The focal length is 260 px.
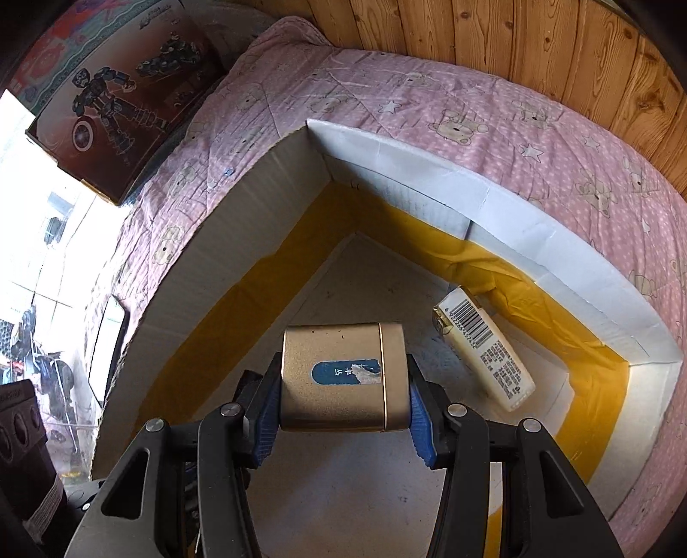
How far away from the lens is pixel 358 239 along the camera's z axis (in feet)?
0.685

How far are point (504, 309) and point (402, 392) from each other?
92mm

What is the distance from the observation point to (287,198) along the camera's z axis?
135 mm

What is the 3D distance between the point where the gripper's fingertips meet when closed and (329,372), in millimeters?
30

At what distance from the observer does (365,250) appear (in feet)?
0.677

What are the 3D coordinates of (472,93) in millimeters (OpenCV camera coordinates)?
(171, -263, 246)

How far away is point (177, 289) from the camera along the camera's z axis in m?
0.108

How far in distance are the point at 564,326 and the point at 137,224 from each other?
1.747 ft

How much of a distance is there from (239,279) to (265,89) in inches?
15.86

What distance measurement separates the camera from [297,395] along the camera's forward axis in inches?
3.77

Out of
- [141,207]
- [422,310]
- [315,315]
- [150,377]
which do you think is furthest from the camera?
[141,207]

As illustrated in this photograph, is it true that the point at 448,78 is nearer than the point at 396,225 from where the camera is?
No

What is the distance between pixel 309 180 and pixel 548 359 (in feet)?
0.665

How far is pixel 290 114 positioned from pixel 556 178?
345mm

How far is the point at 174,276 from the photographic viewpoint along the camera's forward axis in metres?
0.103

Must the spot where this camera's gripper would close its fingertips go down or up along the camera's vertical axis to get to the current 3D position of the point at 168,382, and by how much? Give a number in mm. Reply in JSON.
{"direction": "down", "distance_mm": 20}

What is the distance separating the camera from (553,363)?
142mm

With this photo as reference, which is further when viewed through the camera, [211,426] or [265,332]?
[265,332]

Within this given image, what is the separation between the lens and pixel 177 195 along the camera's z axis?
318 mm

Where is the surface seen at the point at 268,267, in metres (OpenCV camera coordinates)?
(-0.046, -0.014, 0.156)

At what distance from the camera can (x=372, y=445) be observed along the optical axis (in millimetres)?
166

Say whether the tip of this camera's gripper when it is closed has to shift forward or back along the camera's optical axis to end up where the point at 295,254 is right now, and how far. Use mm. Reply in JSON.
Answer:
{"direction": "forward", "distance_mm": 40}

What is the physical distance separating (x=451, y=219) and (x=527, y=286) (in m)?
0.051

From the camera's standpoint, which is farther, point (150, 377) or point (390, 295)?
point (390, 295)

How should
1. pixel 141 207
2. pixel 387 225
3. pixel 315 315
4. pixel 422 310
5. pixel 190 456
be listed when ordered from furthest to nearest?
pixel 141 207 > pixel 315 315 > pixel 422 310 > pixel 387 225 > pixel 190 456

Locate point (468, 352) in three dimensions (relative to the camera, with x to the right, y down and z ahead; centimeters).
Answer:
(6.6, 3.2, 12.5)

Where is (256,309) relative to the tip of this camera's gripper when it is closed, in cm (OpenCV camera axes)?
(-5.9, -2.4, 3.9)
